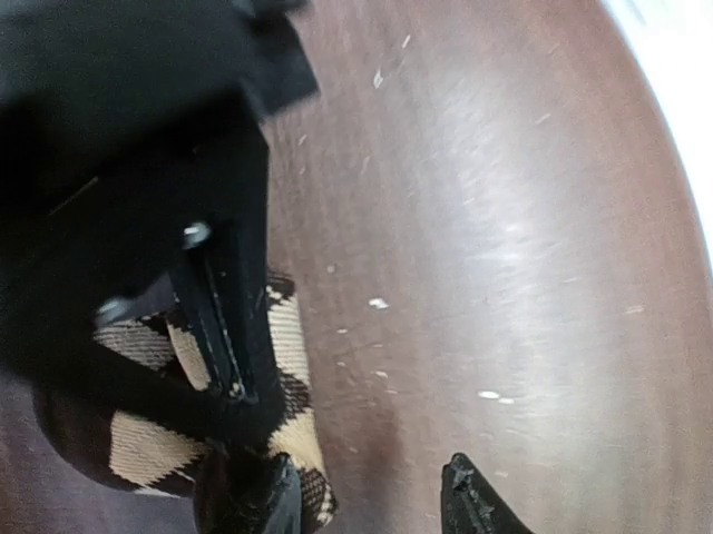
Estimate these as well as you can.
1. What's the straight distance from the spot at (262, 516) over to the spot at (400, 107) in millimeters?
137
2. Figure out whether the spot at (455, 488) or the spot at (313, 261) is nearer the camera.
spot at (455, 488)
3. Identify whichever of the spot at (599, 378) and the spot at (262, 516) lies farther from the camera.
spot at (599, 378)
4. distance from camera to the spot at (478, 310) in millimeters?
125
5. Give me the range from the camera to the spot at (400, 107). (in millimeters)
132
